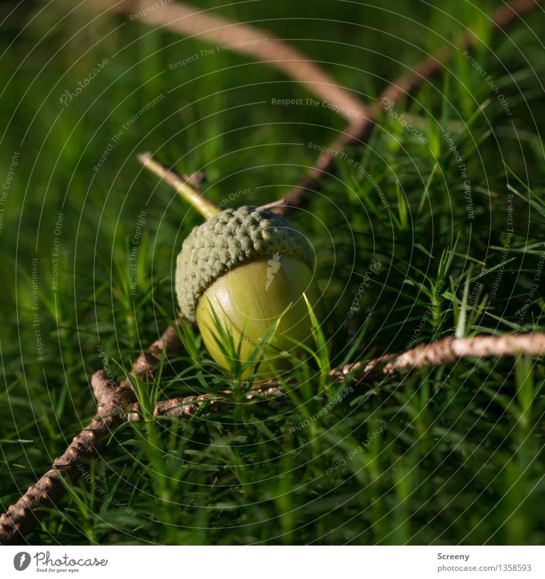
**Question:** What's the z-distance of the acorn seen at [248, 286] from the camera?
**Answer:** 11.5 cm

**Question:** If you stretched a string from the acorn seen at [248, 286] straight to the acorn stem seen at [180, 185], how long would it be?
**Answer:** 2.4 cm

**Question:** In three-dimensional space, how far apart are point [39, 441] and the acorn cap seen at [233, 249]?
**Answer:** 4.0 cm

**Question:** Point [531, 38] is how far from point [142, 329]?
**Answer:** 9.4 cm

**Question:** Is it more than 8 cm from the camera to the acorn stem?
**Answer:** Yes

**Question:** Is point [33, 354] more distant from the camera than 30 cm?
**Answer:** No

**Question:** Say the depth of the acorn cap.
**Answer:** 11.5 cm

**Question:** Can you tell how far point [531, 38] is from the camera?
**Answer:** 17.0 cm

